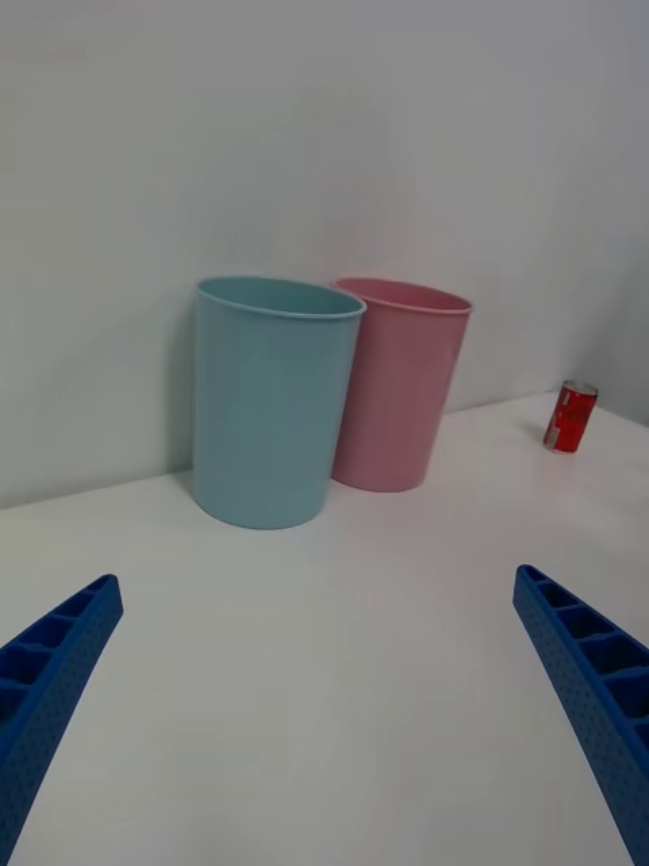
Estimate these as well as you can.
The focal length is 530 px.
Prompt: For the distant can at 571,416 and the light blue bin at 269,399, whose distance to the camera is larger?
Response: distant can

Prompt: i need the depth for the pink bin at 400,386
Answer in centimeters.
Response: 58

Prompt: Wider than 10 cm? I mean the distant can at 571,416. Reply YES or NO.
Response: NO

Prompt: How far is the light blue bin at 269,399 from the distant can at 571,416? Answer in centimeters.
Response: 53

